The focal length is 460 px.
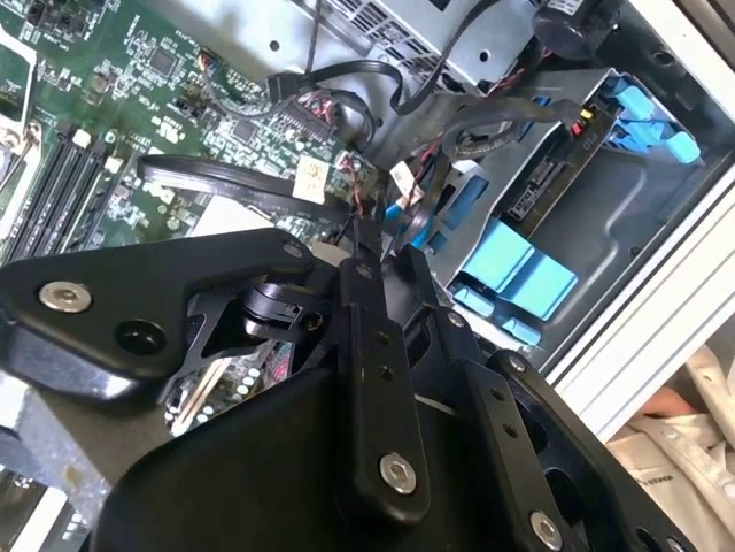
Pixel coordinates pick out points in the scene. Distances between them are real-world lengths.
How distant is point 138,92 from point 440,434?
0.276m

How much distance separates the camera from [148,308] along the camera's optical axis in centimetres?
7.3

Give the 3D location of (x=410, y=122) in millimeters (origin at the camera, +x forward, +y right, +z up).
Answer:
(315, 31, 106)

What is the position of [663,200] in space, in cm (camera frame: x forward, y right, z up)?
(21.3, 14.0, 3.5)

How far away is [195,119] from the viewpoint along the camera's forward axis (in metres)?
0.281

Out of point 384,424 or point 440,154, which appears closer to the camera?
point 384,424

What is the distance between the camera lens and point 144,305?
74mm

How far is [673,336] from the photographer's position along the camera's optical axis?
445 millimetres

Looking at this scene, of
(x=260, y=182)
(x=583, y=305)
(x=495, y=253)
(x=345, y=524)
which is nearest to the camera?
(x=345, y=524)

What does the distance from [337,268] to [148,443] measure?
0.065m

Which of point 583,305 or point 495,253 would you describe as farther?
point 583,305

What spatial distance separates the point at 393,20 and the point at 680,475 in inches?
25.08

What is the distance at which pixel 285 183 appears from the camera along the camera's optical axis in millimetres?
187

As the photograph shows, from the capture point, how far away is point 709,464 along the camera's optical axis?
55.7 centimetres

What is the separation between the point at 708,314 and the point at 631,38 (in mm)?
370

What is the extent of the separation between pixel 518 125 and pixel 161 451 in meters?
0.197

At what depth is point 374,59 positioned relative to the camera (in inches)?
11.60

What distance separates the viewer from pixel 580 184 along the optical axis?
26.7 centimetres

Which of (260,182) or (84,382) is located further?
(260,182)

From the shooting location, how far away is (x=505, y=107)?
136mm

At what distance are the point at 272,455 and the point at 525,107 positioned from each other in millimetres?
120

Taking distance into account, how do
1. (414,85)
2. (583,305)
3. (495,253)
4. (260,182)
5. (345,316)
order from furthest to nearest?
(414,85), (583,305), (495,253), (260,182), (345,316)

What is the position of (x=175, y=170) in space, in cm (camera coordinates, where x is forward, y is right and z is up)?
(16.7, -7.0, 3.8)
